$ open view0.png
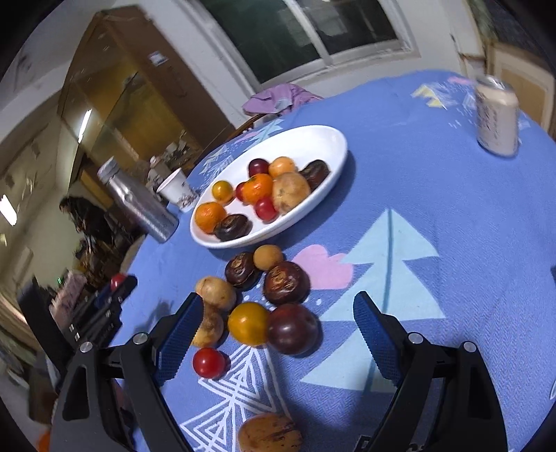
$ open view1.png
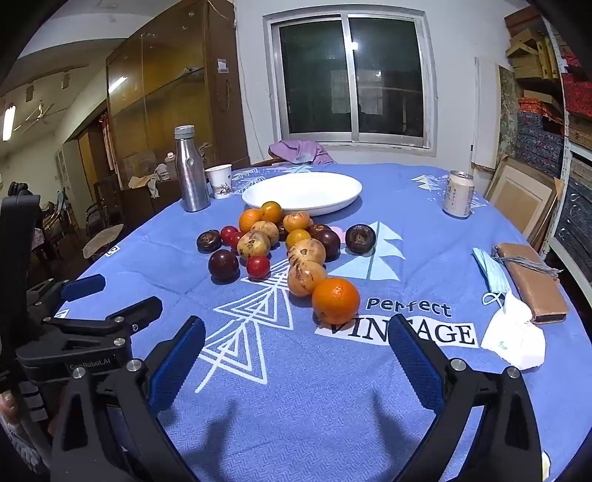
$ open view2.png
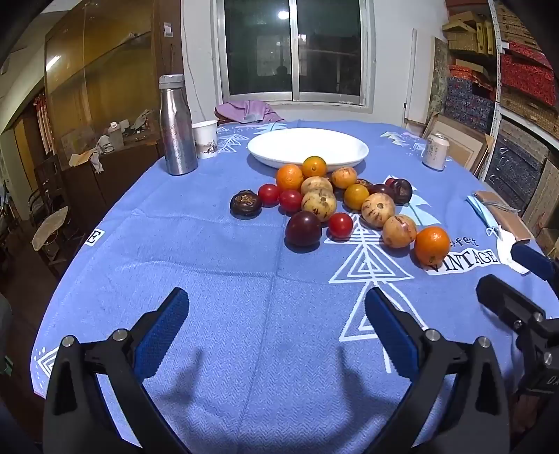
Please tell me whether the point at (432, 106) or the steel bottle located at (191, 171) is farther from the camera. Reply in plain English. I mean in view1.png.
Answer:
Probably the point at (432, 106).
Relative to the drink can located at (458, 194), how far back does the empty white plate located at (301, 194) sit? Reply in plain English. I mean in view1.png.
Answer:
16.2 centimetres behind.
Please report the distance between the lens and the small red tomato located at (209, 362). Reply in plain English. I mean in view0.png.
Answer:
15.7 centimetres.
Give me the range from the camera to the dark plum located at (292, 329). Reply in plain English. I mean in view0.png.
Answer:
13.4 centimetres or so.
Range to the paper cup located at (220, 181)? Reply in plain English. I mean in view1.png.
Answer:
Close to 55.6 centimetres.
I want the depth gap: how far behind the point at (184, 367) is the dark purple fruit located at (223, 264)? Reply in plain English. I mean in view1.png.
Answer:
The dark purple fruit located at (223, 264) sits 19.3 centimetres further back.
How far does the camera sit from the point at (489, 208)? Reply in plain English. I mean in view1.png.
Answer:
That's 39.3 centimetres.
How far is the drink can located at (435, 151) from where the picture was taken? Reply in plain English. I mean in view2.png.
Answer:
39.7 centimetres, roughly.
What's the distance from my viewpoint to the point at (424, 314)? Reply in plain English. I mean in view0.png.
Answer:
11.8 centimetres or so.
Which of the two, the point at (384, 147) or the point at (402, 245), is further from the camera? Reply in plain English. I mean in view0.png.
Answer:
Probably the point at (384, 147).
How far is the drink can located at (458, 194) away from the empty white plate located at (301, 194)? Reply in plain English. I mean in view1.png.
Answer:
About 35.2 centimetres.
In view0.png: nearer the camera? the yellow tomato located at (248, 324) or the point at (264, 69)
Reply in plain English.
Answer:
Closer: the yellow tomato located at (248, 324)
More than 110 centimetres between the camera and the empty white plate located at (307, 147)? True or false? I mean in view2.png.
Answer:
false
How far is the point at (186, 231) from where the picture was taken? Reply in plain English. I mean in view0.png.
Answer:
Estimated at 39.1 centimetres.
